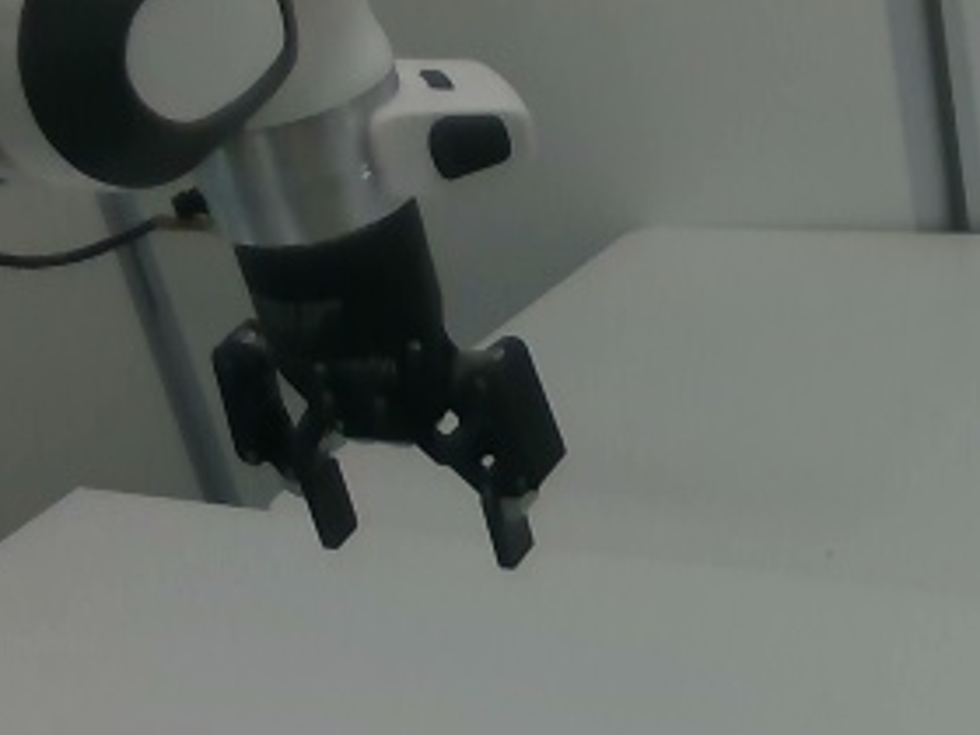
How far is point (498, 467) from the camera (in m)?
0.89
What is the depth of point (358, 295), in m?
0.83
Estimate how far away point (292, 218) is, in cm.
80.4
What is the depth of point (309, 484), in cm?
93.6
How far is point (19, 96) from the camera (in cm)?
68.5
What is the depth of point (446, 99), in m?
0.82
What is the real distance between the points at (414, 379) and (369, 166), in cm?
9.8
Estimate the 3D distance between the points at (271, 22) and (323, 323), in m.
0.14
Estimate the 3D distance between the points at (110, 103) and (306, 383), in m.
0.22
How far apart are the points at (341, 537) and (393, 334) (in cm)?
14.1
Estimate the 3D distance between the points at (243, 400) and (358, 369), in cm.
6.8
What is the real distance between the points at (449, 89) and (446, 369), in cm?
11.2
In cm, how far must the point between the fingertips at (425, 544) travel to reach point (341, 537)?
4.3
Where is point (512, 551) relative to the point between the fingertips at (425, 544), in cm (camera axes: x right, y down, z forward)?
4.2, 0.5, -2.8
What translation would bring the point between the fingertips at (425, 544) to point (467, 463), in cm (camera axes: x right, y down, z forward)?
2.7, -3.0, -5.8
